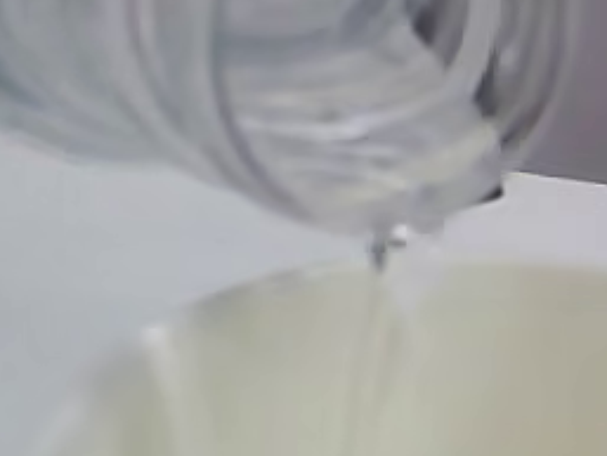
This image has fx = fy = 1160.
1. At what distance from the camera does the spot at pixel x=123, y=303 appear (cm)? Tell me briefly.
Roughly 40 centimeters.
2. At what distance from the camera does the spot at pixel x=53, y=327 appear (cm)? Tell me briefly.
Roughly 38 centimeters.
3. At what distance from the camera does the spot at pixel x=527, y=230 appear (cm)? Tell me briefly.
Roughly 48 centimeters.
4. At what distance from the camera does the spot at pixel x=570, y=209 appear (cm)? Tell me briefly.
Roughly 50 centimeters.
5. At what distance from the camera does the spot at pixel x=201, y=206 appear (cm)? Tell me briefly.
Roughly 47 centimeters.
